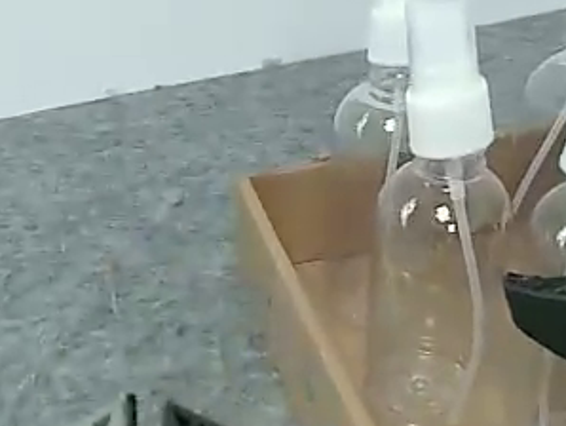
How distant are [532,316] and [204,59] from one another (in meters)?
0.316

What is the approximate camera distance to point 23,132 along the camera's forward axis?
1.426 feet

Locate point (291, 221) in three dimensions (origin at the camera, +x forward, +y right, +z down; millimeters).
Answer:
(360, 4, 4)

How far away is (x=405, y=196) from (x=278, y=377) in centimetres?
8.8

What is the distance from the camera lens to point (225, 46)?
20.06 inches

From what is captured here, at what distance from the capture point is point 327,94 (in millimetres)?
464

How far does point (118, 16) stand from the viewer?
0.476 m

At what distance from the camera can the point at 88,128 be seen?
43.9cm

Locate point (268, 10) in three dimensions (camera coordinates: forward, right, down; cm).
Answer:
(50.8, -0.9, -11.7)

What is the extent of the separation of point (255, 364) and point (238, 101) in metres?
0.185

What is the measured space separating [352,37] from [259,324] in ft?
0.842

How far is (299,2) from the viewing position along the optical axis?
0.513 m

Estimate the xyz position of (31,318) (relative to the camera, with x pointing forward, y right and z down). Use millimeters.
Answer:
(331, -99, 42)

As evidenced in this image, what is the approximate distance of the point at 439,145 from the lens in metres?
0.257

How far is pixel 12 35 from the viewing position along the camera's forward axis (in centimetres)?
45.9

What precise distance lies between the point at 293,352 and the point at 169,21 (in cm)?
25.6

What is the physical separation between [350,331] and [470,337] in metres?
0.066

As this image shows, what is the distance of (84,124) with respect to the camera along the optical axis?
440mm
